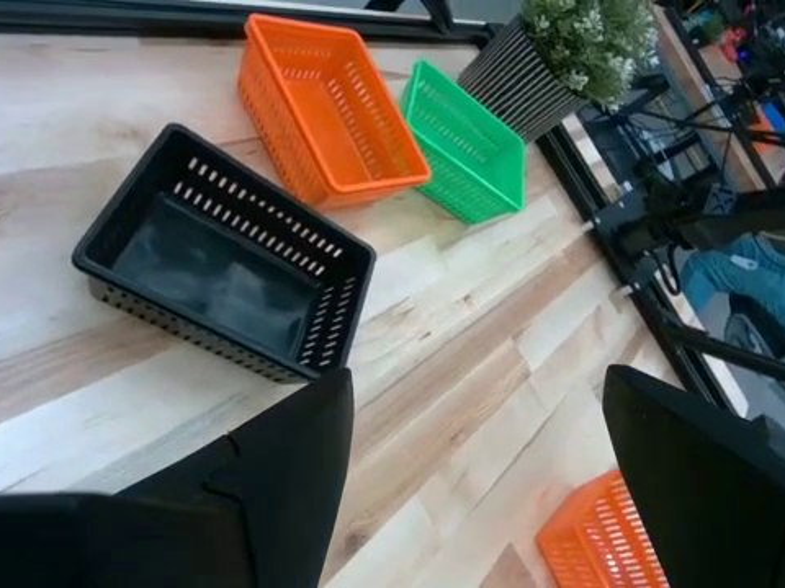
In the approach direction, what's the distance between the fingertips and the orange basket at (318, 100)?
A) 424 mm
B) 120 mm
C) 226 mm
A
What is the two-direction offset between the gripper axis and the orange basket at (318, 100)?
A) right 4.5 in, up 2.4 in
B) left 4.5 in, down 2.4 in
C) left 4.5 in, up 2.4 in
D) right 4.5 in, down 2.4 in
C
